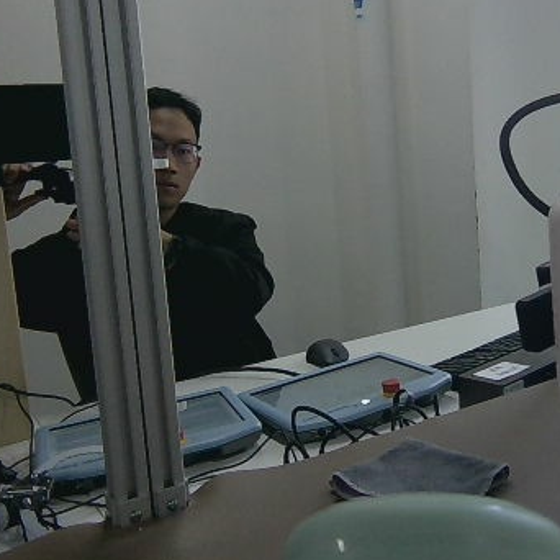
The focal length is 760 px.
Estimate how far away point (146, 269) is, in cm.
65.6
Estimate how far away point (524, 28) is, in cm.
261.6
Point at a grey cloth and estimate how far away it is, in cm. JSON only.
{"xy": [415, 465], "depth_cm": 73.1}
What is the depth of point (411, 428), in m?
0.853
